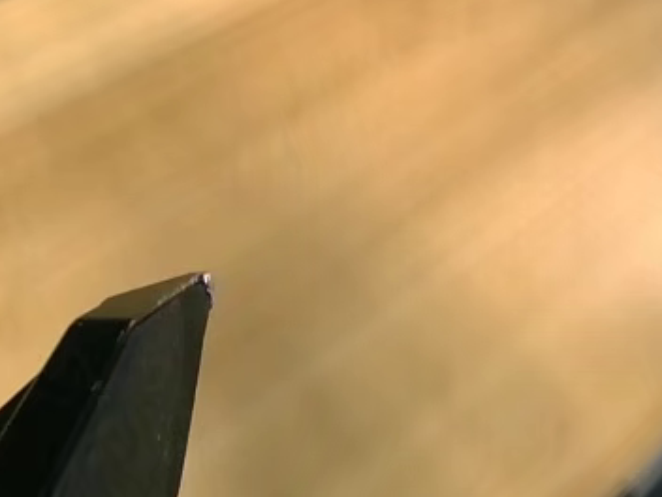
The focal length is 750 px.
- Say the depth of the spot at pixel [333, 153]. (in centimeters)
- About 26.8 cm.
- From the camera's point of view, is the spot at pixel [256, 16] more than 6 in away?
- Yes.
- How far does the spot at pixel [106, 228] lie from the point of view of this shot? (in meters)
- Depth: 0.250 m.
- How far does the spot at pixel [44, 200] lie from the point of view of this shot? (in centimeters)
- Looks like 25.3 cm.
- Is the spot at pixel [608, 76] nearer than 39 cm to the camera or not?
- Yes.
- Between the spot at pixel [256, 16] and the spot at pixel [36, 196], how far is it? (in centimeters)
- Close to 10.8 cm.
